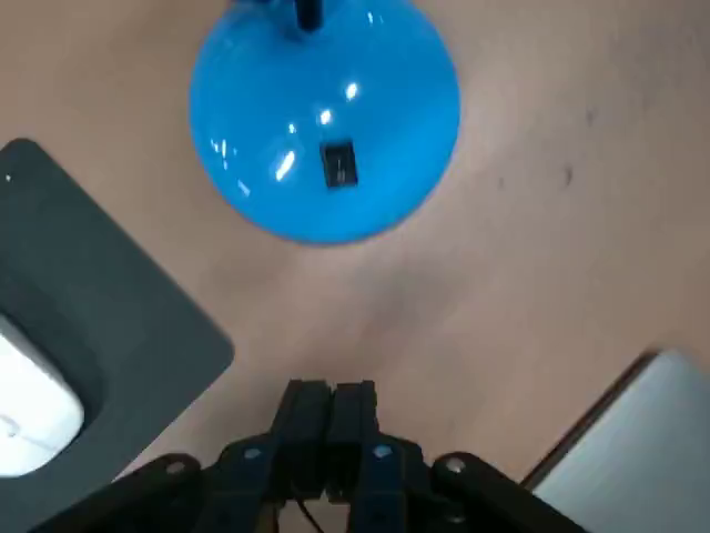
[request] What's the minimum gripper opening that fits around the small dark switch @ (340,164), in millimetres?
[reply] That'd be about 15 millimetres.
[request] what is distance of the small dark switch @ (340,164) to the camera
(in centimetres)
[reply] It's 21.3 centimetres away.
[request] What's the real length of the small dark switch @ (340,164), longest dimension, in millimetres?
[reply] Roughly 22 millimetres at its longest.
